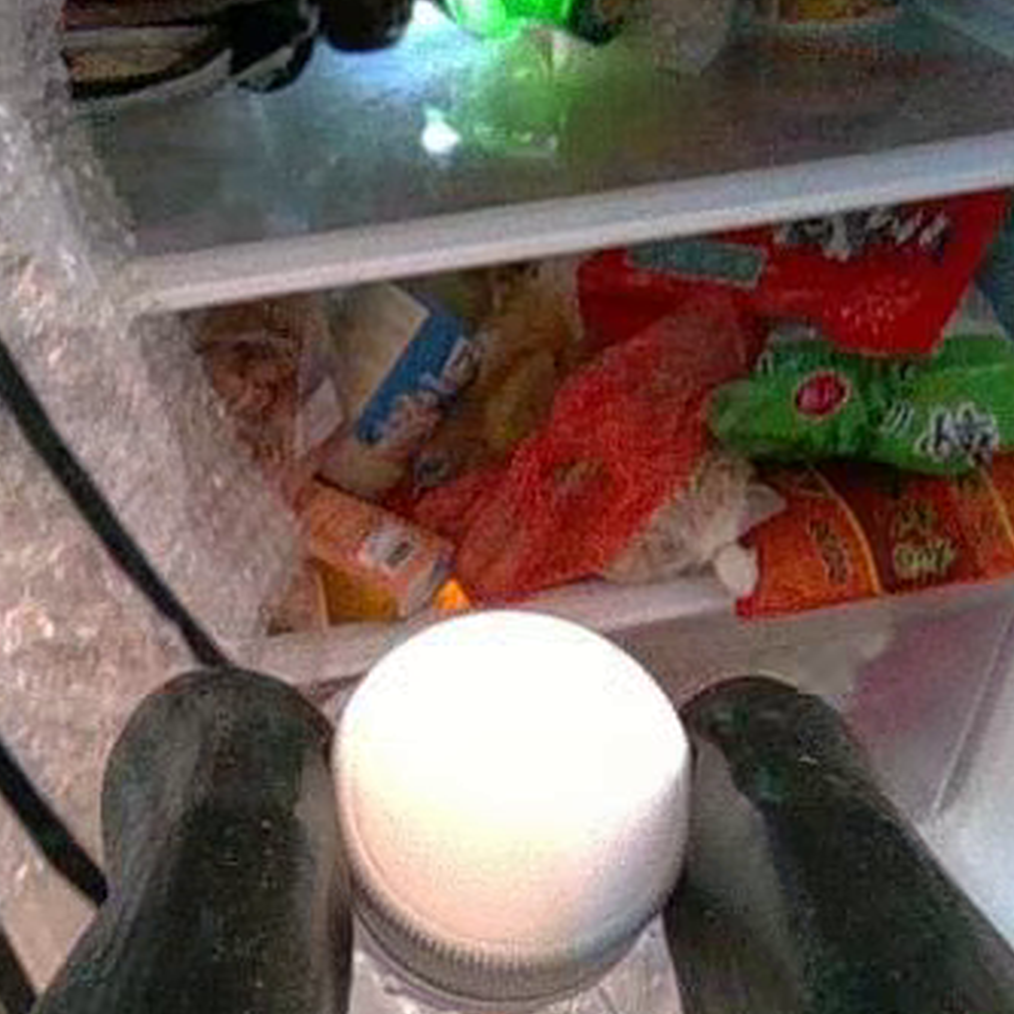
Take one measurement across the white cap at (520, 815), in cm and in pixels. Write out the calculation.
True size: about 2.9 cm
Edges: (484, 614), (555, 1003)
Apparent size = sqrt((555 - 484)^2 + (1003 - 614)^2) = 395 px
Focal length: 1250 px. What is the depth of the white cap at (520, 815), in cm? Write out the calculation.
Depth = focal length * true size / apparent size = 1250 * 2.9 / 395 = 9.2 cm
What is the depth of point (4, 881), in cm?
36.8
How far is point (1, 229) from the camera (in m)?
0.349
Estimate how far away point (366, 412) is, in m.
0.659
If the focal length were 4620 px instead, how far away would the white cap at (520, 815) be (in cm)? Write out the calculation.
Depth = focal length * true size / apparent size = 4620 * 2.9 / 395 = 33.9 cm
